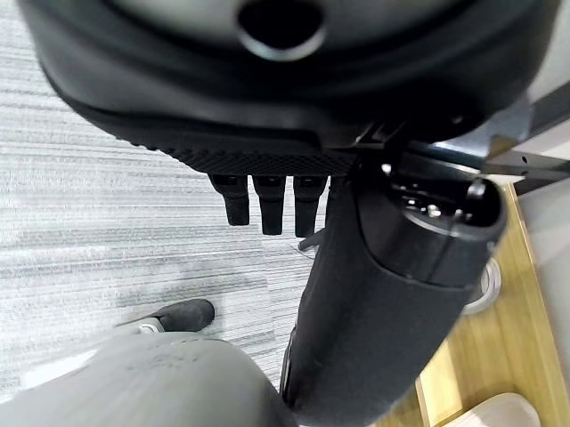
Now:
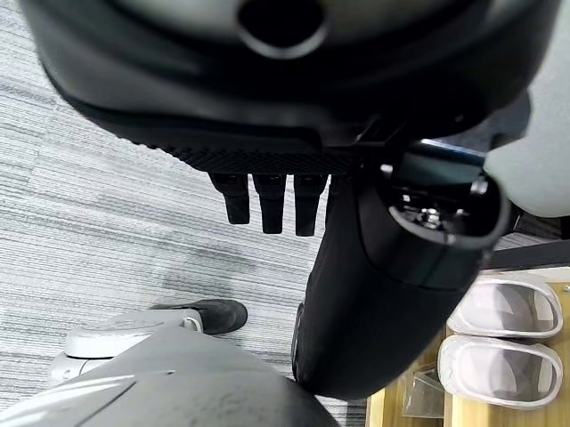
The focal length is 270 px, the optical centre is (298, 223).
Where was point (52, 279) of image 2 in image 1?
out of view
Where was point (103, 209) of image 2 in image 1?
[25, 245]
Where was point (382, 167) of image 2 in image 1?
on the gripper
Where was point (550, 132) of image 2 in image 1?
hidden
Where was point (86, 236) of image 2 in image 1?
[15, 277]
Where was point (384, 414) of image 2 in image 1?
hidden
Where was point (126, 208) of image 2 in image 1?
[50, 238]
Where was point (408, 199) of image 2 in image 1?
on the gripper
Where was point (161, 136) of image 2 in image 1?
on the gripper
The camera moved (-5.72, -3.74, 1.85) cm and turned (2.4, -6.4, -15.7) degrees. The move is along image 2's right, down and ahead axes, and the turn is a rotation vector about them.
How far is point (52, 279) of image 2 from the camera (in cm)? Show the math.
Match in image 1: out of view, so can't triangulate
Estimated depth: about 45.8 cm
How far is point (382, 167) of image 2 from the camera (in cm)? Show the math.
Match in image 1: it moves with the camera, so can't triangulate
Estimated depth: about 5.4 cm
